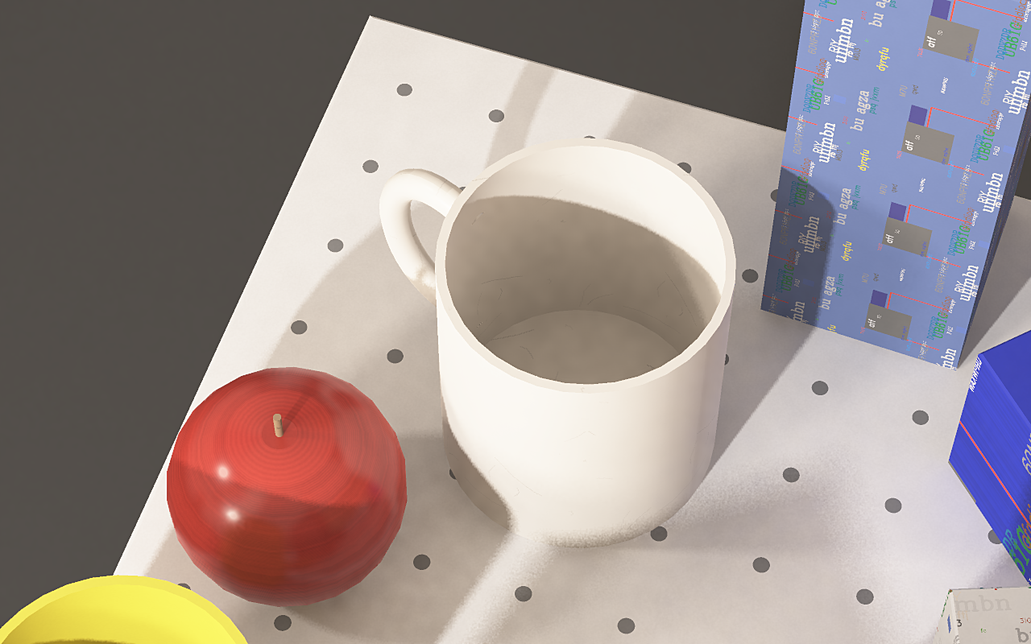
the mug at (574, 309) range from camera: 96.1 cm.
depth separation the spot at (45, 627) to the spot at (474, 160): 17.8 cm.
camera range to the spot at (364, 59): 101.9 cm.
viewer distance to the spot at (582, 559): 91.8 cm.
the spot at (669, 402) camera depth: 85.3 cm.
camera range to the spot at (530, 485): 88.9 cm.
